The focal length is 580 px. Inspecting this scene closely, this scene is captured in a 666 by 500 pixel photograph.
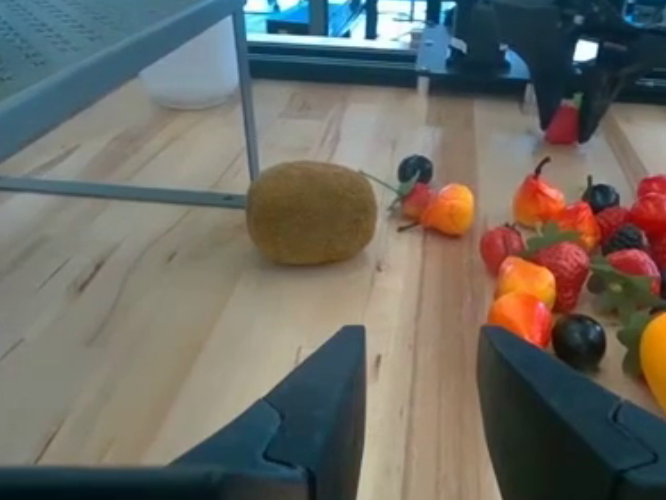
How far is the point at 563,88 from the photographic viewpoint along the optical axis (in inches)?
17.55

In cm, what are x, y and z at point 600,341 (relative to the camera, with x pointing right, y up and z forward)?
(11.8, -4.0, 24.5)

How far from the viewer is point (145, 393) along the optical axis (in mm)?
250

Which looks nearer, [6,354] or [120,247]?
[6,354]

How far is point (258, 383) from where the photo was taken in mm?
253

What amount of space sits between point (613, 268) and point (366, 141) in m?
0.244

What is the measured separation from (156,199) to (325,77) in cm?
27.5

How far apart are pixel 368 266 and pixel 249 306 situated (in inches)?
2.78

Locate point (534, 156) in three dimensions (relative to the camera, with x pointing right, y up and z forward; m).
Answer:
(0.161, 0.075, 0.448)

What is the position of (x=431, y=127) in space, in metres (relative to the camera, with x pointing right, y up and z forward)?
(0.086, 0.106, 0.496)

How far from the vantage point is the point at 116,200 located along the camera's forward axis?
0.394m

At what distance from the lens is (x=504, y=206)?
0.380 m

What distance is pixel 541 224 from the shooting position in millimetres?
335

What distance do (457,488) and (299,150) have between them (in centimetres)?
31.0

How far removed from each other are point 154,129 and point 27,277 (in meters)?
0.211

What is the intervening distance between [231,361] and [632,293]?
194 mm

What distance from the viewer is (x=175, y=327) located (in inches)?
11.24

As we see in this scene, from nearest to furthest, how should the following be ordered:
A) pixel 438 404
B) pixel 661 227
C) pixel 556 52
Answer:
pixel 438 404
pixel 661 227
pixel 556 52

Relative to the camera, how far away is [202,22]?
26.7 cm

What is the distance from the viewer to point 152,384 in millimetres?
254

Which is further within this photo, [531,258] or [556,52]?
[556,52]

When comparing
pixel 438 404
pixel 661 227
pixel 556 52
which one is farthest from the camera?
pixel 556 52
